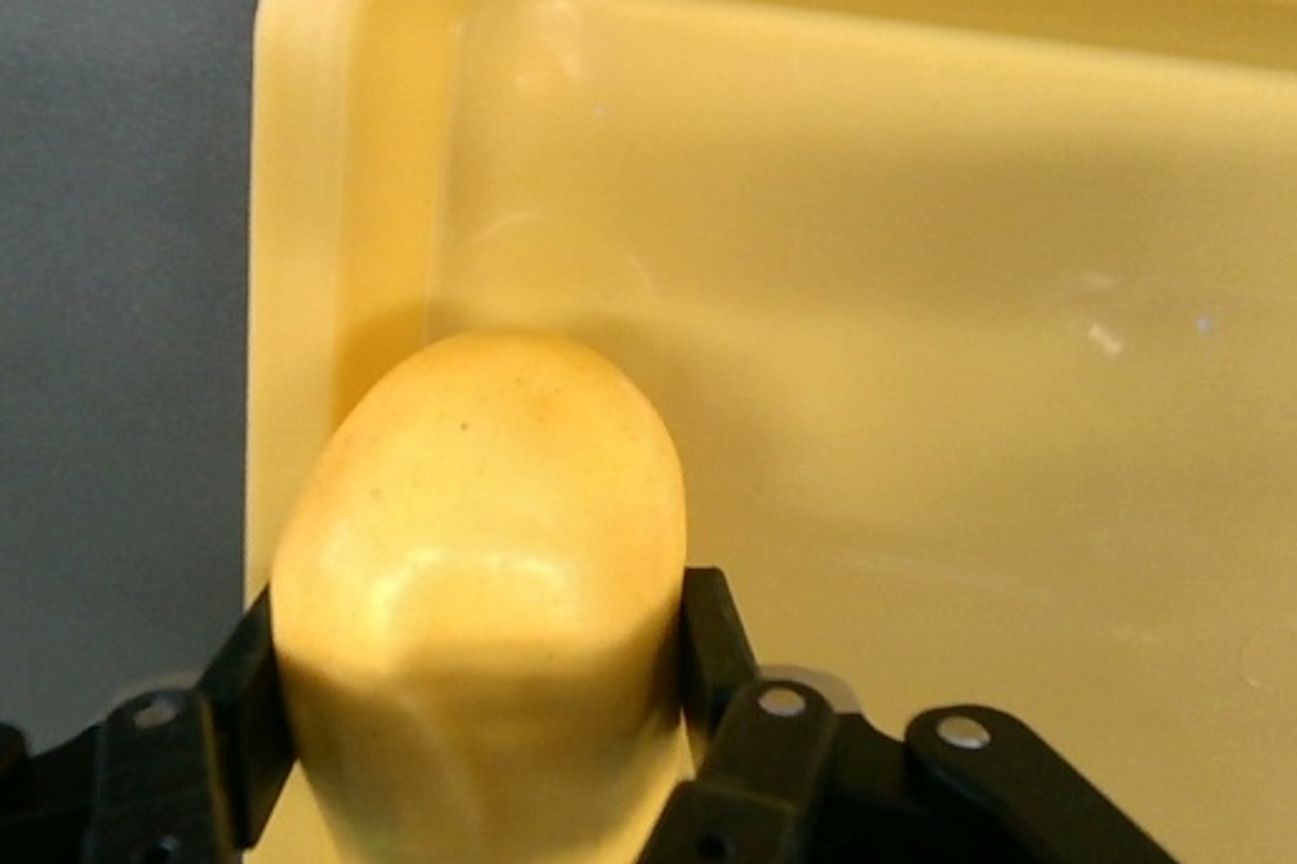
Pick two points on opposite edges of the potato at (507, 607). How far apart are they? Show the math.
Actual size ≈ 5.4 cm
Edges: (271, 607), (677, 607)
Size in the image = 677 - 271 = 406 px
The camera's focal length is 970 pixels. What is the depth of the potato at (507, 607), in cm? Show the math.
Distance = focal length * actual size / size in the image = 970 * 5.4 / 406 = 12.9 cm
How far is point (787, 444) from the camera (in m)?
0.179
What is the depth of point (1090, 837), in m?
0.090
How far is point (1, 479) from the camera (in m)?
0.195
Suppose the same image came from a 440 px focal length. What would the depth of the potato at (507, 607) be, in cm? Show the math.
Distance = focal length * actual size / size in the image = 440 * 5.4 / 406 = 5.9 cm
